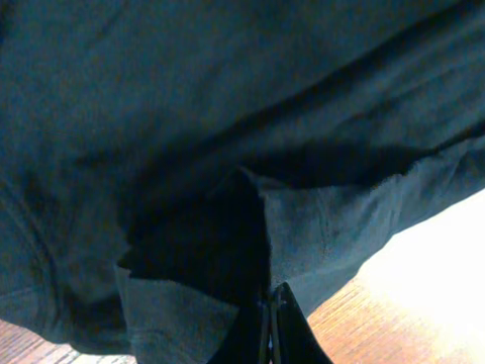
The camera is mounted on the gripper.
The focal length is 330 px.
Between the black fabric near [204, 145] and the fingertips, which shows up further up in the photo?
The black fabric near [204, 145] is further up in the photo.

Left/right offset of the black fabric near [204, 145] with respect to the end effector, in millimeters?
Around 34 mm left.

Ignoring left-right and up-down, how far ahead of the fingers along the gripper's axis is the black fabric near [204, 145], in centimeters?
Roughly 8.5 cm.

